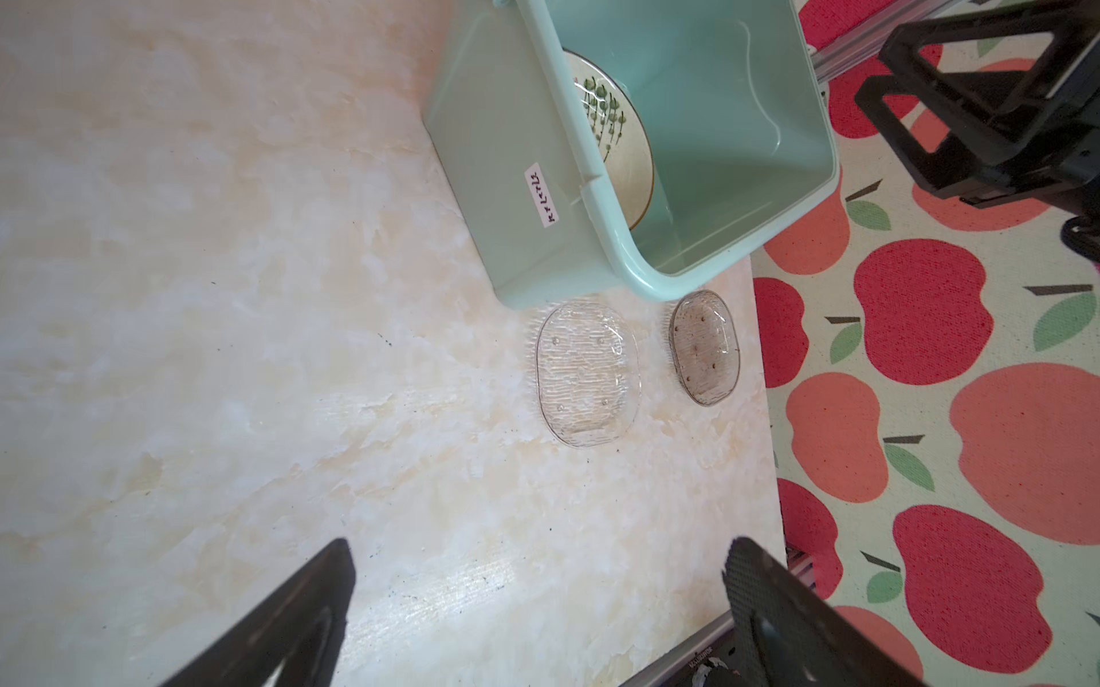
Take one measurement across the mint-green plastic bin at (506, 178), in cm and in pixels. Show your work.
Real size ≈ 40.3 cm
Edges: (437, 154), (837, 154)
Apparent size = 837 - 437 = 400 px
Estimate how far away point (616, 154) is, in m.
0.406
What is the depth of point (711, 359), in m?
0.558
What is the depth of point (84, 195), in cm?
23.6
